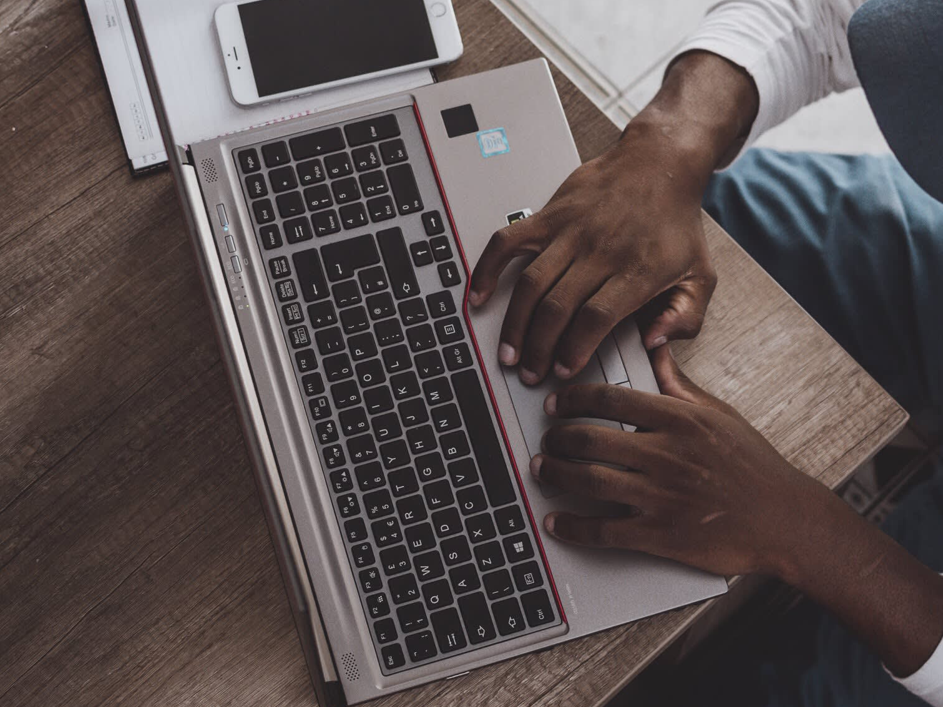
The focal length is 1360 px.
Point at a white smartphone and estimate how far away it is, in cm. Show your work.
Pixel: (336, 34)
Edge pixels: (224, 57), (452, 9)
Span in pixels = √((452 - 224)² + (57 - 9)²) = 233 px
Actual span ≈ 15.9 cm
Depth = focal length × actual span / span in pixels = 1360 × 15.9 / 233 = 92.8 cm
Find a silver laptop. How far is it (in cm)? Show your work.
Pixel: (405, 382)
Edge pixels: (347, 111), (469, 670)
Span in pixels = √((469 - 347)² + (670 - 111)²) = 572 px
Actual span ≈ 35.7 cm
Depth = focal length × actual span / span in pixels = 1360 × 35.7 / 572 = 84.9 cm
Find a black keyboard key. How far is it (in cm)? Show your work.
Pixel: (483, 437)
Edge pixels: (462, 372), (505, 504)
Span in pixels = √((505 - 462)² + (504 - 372)²) = 139 px
Actual span ≈ 8.7 cm
Depth = focal length × actual span / span in pixels = 1360 × 8.7 / 139 = 85.1 cm
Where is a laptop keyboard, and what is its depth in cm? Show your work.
Pixel: (395, 387)
Edge pixels: (322, 132), (469, 647)
Span in pixels = √((469 - 322)² + (647 - 132)²) = 536 px
Actual span ≈ 33.4 cm
Depth = focal length × actual span / span in pixels = 1360 × 33.4 / 536 = 84.7 cm
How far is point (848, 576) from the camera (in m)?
0.92
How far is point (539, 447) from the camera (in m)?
0.85
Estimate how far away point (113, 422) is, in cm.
87.0
